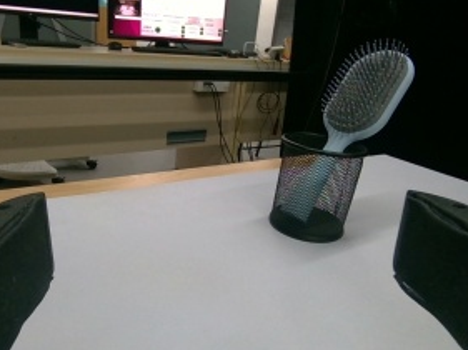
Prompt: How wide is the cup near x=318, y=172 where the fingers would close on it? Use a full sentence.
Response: The estimated width of the cup near x=318, y=172 is 7.6 cm.

